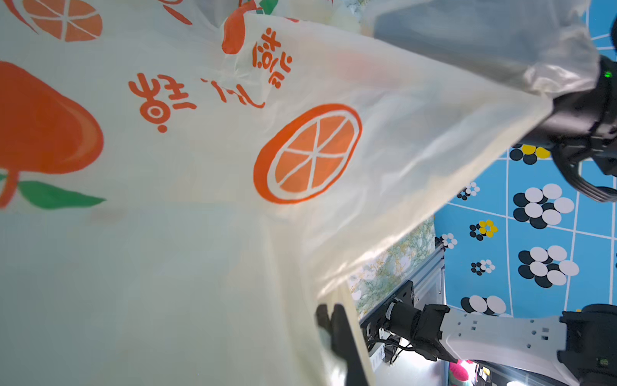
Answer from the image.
- Camera-to-pixel [578, 321] range (cm)?
- 29.8 centimeters.
- At what distance from the camera does pixel [518, 156] appear (cm)?
- 60.1 centimeters.
- Say the depth of pixel [372, 330]. (in cm)
- 55.3 centimeters.
- What distance separates pixel [518, 156] from pixel [600, 264] (cm)?
- 27.2 centimeters.
